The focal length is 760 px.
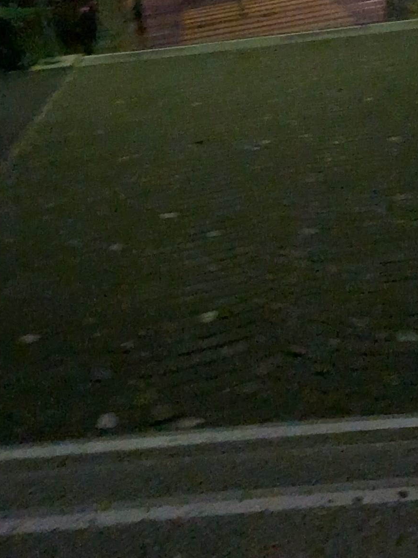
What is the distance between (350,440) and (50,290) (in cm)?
209

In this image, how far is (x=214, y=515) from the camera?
184cm

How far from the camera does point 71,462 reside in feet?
7.89

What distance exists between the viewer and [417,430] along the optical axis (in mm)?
2367

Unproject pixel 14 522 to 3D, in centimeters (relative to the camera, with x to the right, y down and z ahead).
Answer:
(-48, 60, 190)

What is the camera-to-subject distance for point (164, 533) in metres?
1.82

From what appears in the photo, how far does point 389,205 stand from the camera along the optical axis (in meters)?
4.53

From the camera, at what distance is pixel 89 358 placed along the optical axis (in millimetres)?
3340

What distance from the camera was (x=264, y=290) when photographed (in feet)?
12.2

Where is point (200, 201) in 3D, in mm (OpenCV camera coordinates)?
(-57, -499, 4885)

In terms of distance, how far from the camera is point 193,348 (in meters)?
3.32

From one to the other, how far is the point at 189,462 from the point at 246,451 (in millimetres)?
186

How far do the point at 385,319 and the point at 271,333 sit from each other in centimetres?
51

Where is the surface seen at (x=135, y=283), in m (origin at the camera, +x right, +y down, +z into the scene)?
(-0.38, 0.02, 3.95)

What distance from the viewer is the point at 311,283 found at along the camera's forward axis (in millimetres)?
3742
